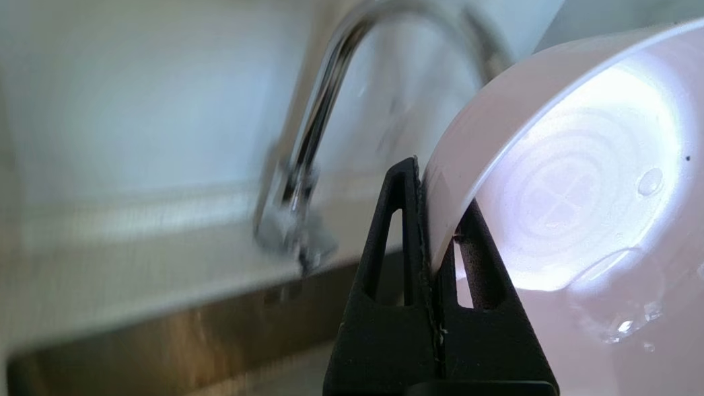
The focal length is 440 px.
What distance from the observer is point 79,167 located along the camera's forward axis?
0.41 meters

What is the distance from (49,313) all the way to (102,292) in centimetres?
4.3

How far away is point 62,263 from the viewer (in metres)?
0.42

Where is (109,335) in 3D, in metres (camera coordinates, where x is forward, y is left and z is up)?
(0.404, 0.219, -0.125)

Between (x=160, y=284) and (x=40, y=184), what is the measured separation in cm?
13.7

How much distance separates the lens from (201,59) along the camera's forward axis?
0.40 m

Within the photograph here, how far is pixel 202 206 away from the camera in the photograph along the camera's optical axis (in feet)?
1.64

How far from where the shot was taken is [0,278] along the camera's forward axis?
0.40 metres

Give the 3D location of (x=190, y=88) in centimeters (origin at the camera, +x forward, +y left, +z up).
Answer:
(41.0, 14.9, 10.2)

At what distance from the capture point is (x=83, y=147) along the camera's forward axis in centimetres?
39.6

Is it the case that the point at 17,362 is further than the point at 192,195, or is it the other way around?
the point at 192,195

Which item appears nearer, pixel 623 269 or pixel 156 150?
pixel 623 269

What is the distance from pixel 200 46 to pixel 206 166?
0.441 feet

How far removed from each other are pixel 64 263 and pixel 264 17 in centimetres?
29.8

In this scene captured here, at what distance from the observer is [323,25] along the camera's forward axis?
43.6 cm

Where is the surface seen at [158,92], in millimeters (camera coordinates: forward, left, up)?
(398, 173, 95)

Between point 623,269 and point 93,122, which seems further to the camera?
point 93,122

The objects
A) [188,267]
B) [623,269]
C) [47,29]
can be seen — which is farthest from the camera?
[188,267]

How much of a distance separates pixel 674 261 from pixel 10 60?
0.43 m

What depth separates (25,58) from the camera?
33.2cm

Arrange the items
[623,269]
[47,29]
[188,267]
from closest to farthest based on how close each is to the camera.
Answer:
[623,269] → [47,29] → [188,267]

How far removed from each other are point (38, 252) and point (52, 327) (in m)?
0.08

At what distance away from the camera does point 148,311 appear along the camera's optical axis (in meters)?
0.42
